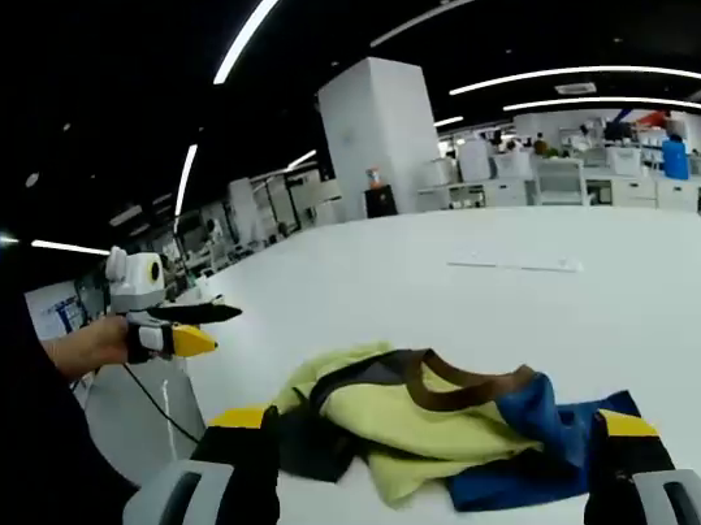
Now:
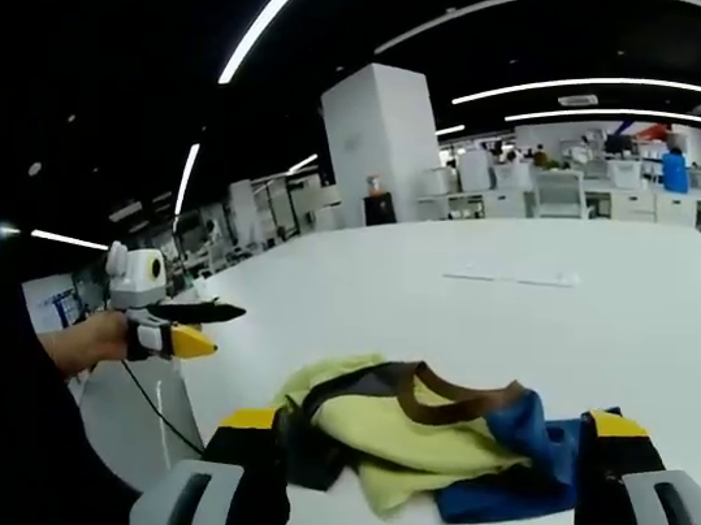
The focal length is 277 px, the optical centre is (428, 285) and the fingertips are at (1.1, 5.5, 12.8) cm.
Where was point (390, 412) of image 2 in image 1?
[399, 400]
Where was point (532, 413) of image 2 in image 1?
[543, 396]
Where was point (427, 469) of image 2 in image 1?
[437, 457]
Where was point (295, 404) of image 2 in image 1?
[303, 396]
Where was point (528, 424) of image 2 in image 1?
[539, 407]
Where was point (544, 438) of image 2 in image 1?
[556, 421]
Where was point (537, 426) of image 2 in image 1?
[548, 409]
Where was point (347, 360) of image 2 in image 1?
[353, 350]
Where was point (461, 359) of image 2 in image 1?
[467, 345]
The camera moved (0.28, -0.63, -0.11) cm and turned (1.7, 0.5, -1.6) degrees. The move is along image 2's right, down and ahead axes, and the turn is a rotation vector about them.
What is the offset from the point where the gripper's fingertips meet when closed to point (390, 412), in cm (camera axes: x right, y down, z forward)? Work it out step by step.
In image 1: (399, 400)
Lens distortion: small
Corrected for the turn = (399, 400) rotated by (-1.7, -0.5, 1.6) degrees = (393, 409)
Disparity in x = 393 - 390 = 3 px, too small to triangulate
Depth by eye ≈ 24.7 cm
Right of the camera ≈ -3.6 cm
Down from the camera ≈ 12.4 cm
Offset = (right, down, depth) - fingertips = (-3.6, 12.4, 24.7) - (1.1, 5.5, 12.8) = (-4.7, 6.9, 11.9) cm
Would closing now pinch that exact spot? no
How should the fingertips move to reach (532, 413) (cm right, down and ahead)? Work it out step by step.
In image 1: (543, 396)
Lens distortion: too large to triangulate
Depth by eye ≈ 17.8 cm
Right of the camera ≈ 7.7 cm
Down from the camera ≈ 9.5 cm
Offset = (right, down, depth) - fingertips = (7.7, 9.5, 17.8) - (1.1, 5.5, 12.8) = (6.6, 4.0, 5.0) cm
Would closing now pinch that exact spot? no
